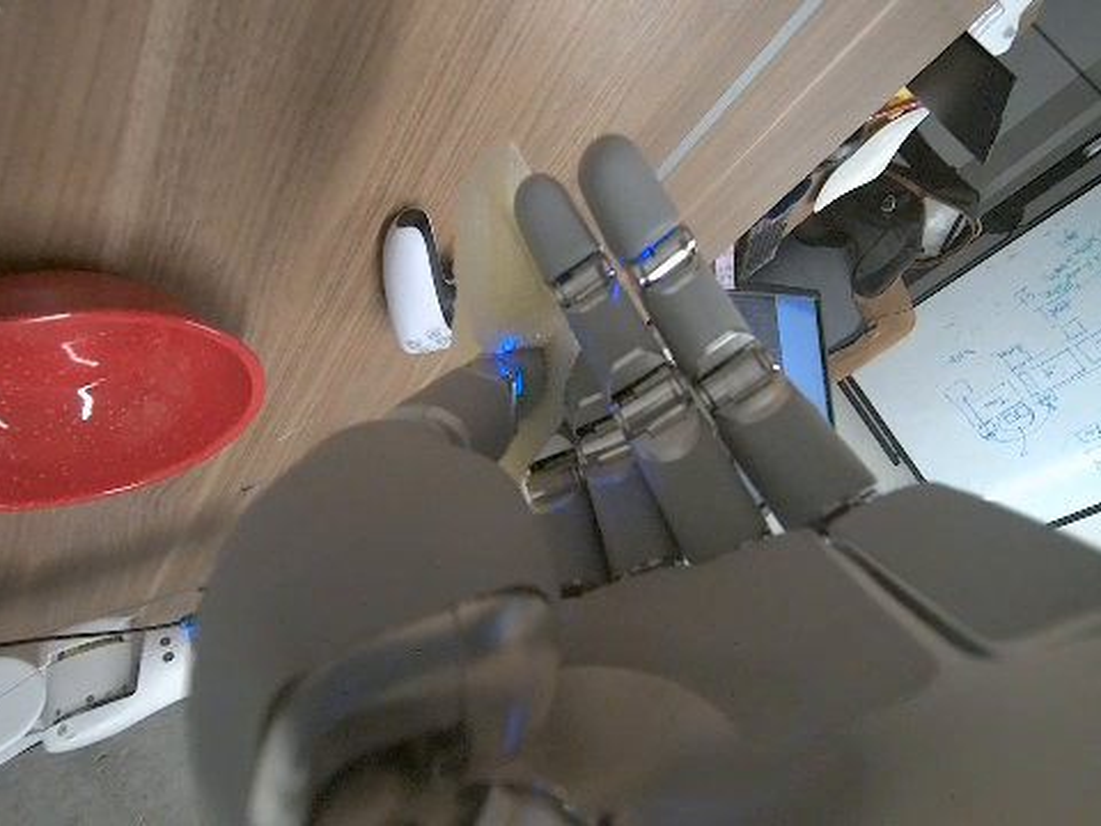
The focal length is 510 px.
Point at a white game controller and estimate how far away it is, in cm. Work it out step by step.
Pixel: (418, 285)
Edges: (405, 209), (429, 350)
Span in pixels = √((429 − 405)² + (350 − 209)²) = 143 px
Physical span ≈ 9.0 cm
Distance = focal length × physical span / span in pixels = 510 × 9.0 / 143 = 32.1 cm
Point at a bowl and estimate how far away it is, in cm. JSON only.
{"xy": [56, 388], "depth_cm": 29.1}
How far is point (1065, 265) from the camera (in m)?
1.518
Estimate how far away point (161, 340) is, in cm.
30.0
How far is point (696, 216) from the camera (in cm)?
54.2
